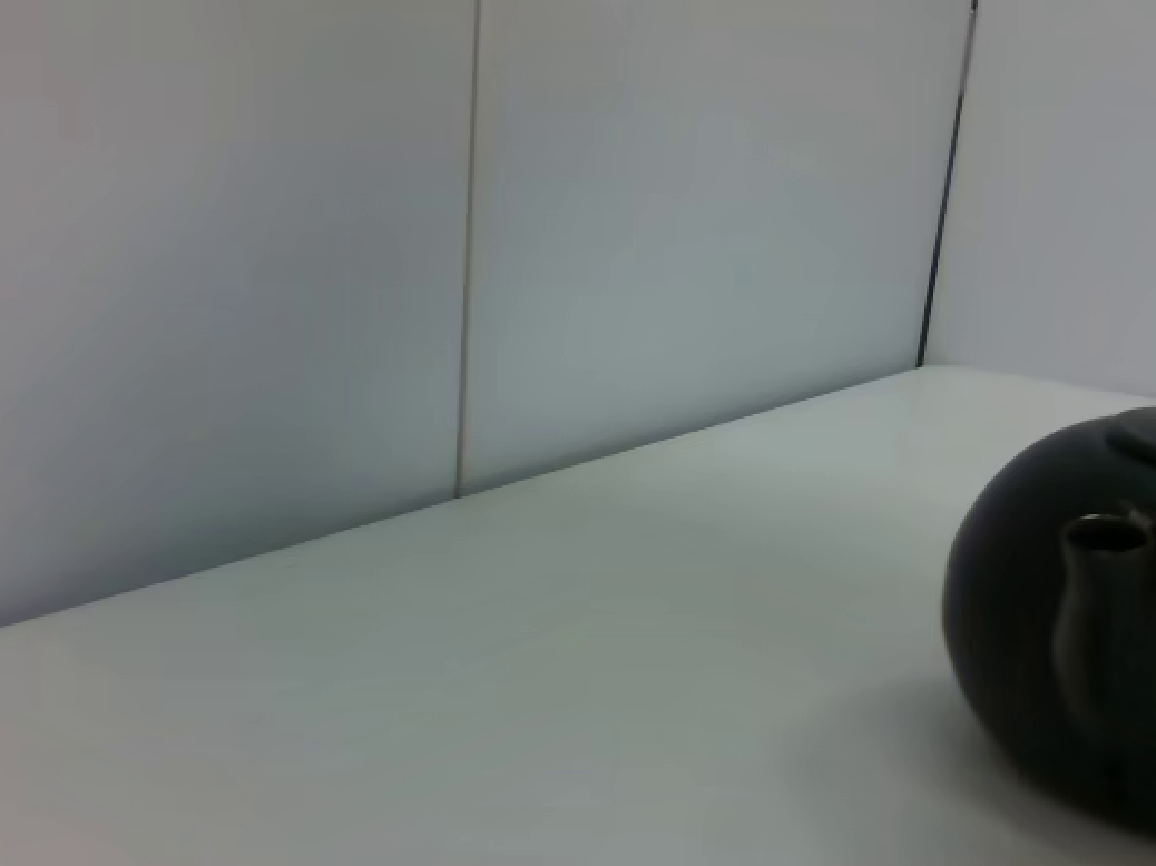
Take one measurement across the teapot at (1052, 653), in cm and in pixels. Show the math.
True span ≈ 8.8 cm
Edge pixels: (1052, 435), (1052, 791)
Span in pixels = 791 - 435 = 356 px
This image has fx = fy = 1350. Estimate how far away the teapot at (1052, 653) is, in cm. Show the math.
Depth = focal length · true span / span in pixels = 1350 · 8.8 / 356 = 33.4 cm
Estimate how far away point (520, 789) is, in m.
0.339
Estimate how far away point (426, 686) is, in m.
0.395
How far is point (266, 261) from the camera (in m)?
0.478
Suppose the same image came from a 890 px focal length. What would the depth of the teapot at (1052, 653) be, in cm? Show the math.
Depth = focal length · true span / span in pixels = 890 · 8.8 / 356 = 22.0 cm
